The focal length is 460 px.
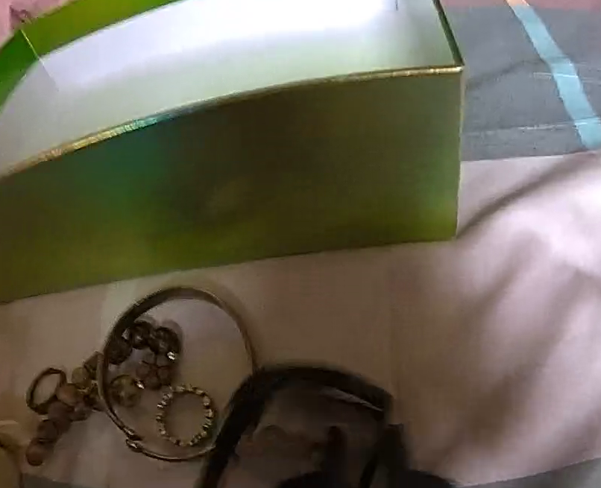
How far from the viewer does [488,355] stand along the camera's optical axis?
131mm

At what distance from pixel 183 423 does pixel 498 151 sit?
0.535 feet

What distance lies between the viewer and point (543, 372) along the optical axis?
122 mm

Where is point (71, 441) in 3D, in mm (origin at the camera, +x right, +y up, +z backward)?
(-90, -70, -148)

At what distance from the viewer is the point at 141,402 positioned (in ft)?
0.494

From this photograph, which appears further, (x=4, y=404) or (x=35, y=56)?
(x=35, y=56)

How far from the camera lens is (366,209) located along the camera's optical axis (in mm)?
149

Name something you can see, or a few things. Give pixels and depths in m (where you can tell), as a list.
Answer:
- black bangle [312, 429]
- silver bangle [182, 366]
- empty green box [194, 195]: 0.145 m

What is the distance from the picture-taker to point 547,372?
12.2cm

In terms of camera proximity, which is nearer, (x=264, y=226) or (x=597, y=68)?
(x=264, y=226)

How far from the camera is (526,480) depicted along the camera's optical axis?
10.5 centimetres

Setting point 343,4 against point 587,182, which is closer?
point 587,182

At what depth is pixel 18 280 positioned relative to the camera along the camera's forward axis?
0.185 meters

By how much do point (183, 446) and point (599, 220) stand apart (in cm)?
17.1

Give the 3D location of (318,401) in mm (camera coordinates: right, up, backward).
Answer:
(5, -48, -135)

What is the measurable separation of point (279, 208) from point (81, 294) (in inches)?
4.09

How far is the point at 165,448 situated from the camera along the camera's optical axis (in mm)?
139

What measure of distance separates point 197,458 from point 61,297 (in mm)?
106
